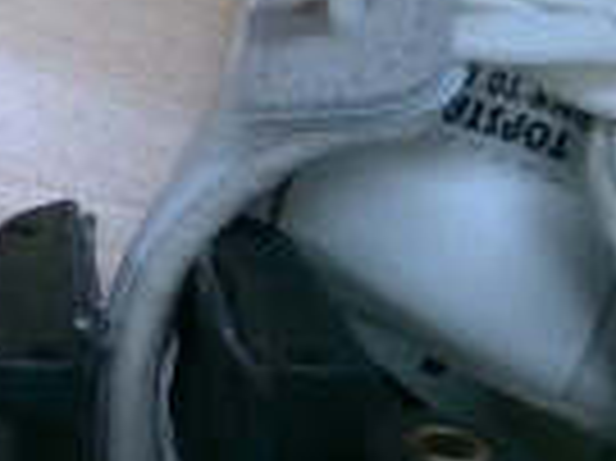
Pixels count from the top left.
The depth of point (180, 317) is 95 mm.
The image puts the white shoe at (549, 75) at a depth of 87 mm.
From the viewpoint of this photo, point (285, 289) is 86 mm away.
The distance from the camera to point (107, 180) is 151 mm.
